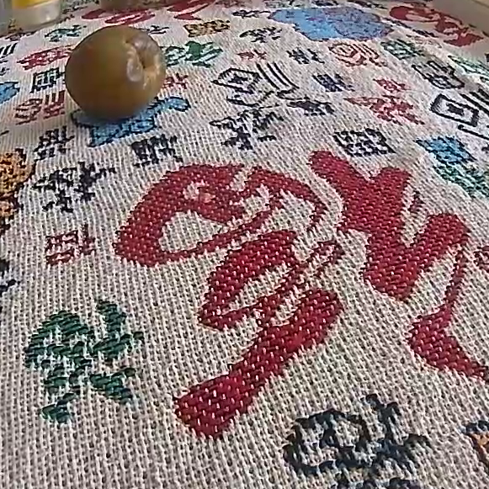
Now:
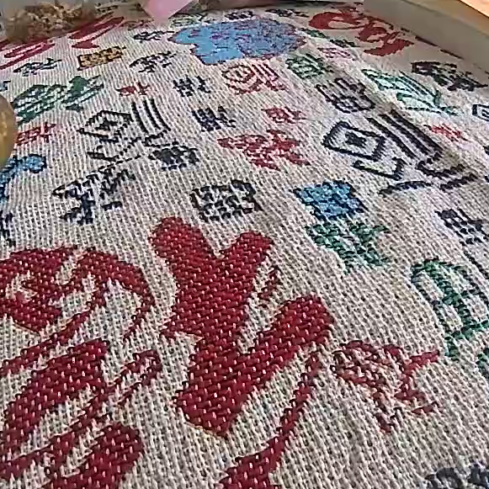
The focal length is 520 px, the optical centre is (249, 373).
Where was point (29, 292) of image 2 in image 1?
[208, 195]
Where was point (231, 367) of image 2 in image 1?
[400, 255]
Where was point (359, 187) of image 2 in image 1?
[466, 143]
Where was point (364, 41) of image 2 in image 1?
[441, 33]
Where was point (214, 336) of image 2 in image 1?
[381, 234]
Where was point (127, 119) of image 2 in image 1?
[256, 76]
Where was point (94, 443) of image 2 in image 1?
[298, 302]
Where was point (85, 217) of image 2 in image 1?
[244, 145]
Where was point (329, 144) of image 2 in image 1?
[435, 110]
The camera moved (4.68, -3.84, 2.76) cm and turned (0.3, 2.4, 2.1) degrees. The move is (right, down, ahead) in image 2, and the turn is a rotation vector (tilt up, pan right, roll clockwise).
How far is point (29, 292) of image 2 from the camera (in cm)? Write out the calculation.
Same point in image 1: (208, 195)
Lens distortion: too large to triangulate
Estimated depth ≈ 15.9 cm
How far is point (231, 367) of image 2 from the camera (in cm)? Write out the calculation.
Same point in image 1: (400, 255)
Lens distortion: too large to triangulate
Estimated depth ≈ 13.9 cm
